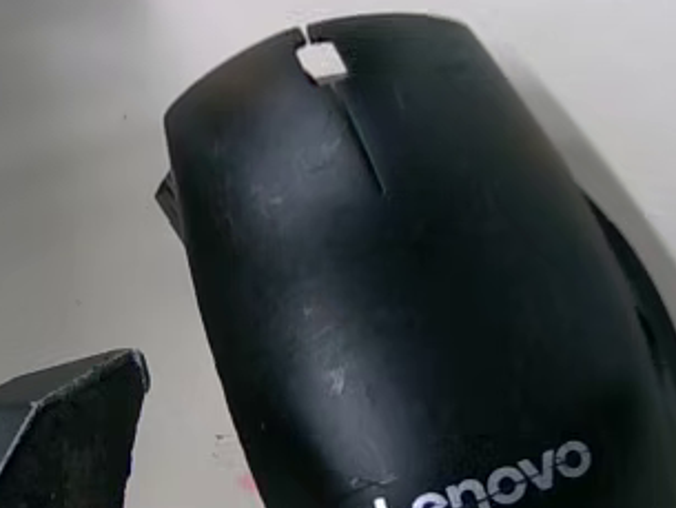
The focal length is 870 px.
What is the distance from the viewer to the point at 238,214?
0.141 m

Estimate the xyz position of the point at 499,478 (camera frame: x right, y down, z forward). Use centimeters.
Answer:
(2.0, 2.8, 10.5)

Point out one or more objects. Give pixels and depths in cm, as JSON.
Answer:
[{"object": "mouse cover", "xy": [413, 382], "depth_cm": 11.4}]

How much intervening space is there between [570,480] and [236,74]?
94mm

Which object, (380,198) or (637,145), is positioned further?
(637,145)

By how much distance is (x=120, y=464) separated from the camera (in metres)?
0.094

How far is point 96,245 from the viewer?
184 mm

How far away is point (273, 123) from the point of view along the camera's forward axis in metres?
0.148

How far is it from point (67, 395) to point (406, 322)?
0.177ft

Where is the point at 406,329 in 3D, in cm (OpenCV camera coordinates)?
(1.0, 1.1, 12.0)

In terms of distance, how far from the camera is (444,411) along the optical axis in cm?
11.1

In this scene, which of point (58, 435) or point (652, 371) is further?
point (652, 371)

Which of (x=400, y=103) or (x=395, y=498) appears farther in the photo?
(x=400, y=103)

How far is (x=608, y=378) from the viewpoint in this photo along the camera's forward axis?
4.44 inches

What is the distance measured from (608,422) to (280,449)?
1.70 inches

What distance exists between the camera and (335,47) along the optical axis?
15.8 centimetres

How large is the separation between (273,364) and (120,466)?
0.107 ft

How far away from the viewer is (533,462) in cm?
10.6
